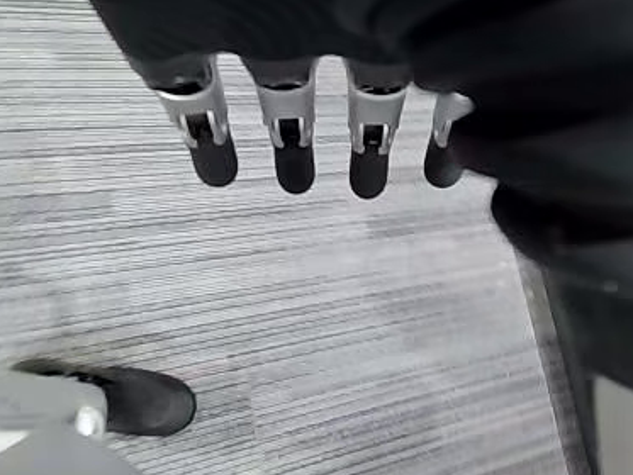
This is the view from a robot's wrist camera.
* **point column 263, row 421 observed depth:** 61 cm
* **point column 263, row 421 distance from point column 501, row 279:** 38 cm
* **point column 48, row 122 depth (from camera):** 61 cm
